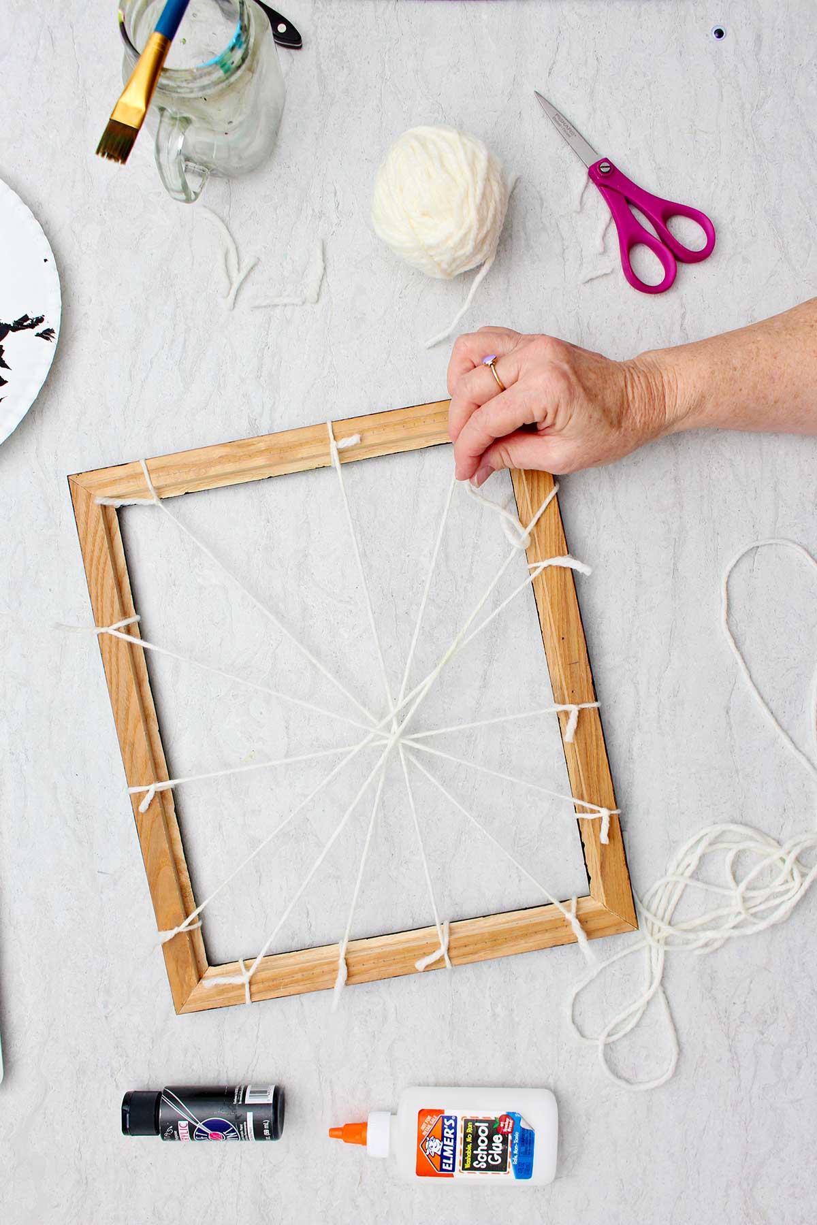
In the real world, how long is the elmer's glue bottle? Tell me briefly. -> Around 5.3 in, longest side.
In the real world, how long is the pink handled scissors? Tell me briefly. -> Around 5.4 in, longest side.
Let me know the depth of the elmer's glue bottle. Tell me briefly. -> About 27.1 in.
